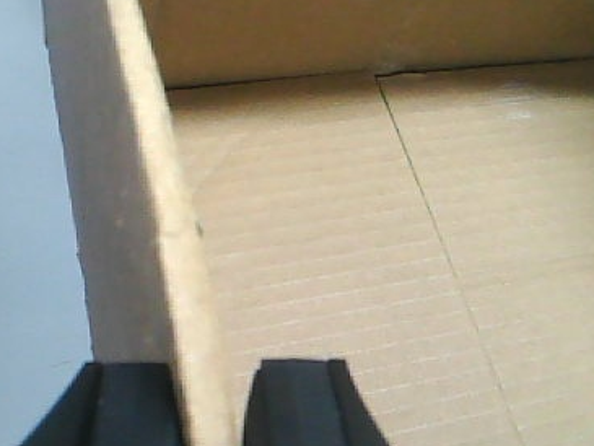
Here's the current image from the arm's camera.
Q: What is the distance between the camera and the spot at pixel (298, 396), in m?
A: Roughly 0.096 m.
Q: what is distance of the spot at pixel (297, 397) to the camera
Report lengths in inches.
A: About 3.8 in from the camera.
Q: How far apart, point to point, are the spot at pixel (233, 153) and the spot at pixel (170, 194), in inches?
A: roughly 9.1 in
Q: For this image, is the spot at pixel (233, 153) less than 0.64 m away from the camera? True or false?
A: True.
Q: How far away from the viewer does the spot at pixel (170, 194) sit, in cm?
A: Somewhere near 10.4 cm.
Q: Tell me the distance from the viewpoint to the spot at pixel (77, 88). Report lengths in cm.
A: Its depth is about 16.5 cm.
